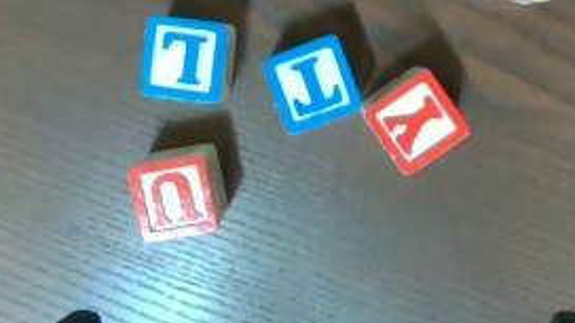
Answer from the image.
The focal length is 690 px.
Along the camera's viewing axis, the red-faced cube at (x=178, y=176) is 0.261 m out.
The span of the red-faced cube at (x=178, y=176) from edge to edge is 0.034 m.
